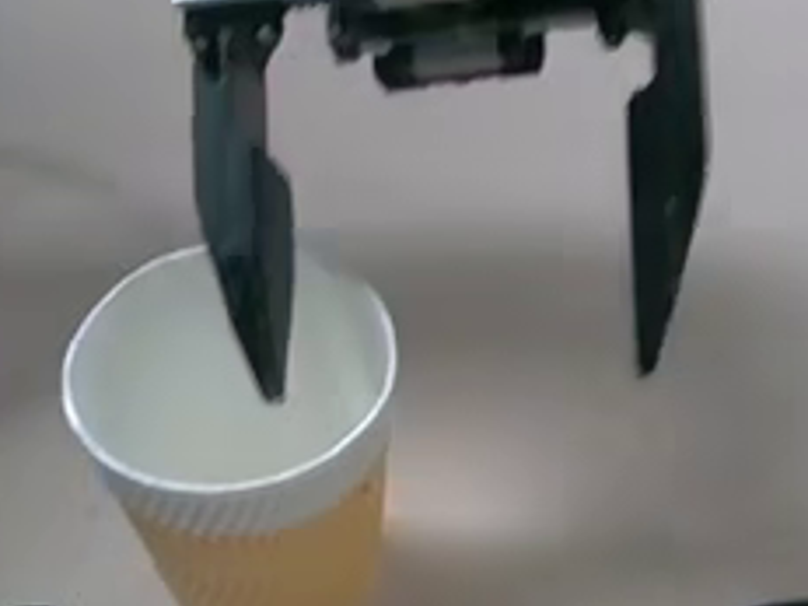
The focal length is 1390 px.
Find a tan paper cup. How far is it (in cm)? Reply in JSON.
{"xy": [250, 499], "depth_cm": 27.9}
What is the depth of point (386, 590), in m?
0.358
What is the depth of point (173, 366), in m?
0.318
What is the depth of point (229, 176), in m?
0.274
